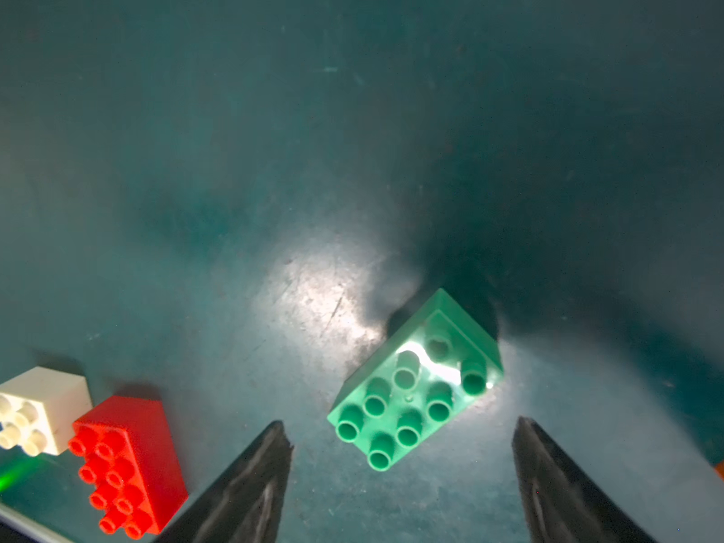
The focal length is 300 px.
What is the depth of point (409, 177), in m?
0.113
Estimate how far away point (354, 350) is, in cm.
13.6
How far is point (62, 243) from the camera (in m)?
0.151
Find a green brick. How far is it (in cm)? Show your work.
Position in the image: (433, 368)
Edges: (357, 447), (480, 326)
Size in pixels = √((480 − 357)² + (447 − 326)²) = 173 px
True size ≈ 6.4 cm
Depth = focal length × true size ÷ size in pixels = 300 × 6.4 ÷ 173 = 11.1 cm
